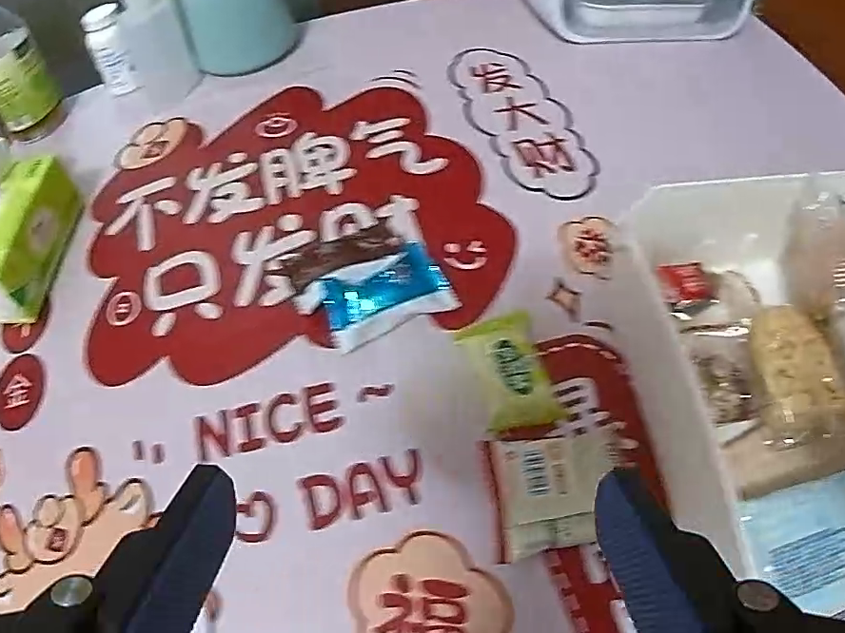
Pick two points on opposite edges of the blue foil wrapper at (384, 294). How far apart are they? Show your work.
Physical size ≈ 7.9 cm
Opposite edges: (327, 317), (441, 272)
Apparent size = √((441 - 327)² + (317 - 272)²) = 123 px
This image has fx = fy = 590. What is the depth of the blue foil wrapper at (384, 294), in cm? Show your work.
Distance from the camera = focal length · physical size / apparent size = 590 · 7.9 / 123 = 37.9 cm
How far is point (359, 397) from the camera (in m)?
0.351
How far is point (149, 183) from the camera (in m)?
0.473
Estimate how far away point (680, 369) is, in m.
0.255
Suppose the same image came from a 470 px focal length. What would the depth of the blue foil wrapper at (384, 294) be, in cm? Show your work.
Distance from the camera = focal length · physical size / apparent size = 470 · 7.9 / 123 = 30.2 cm
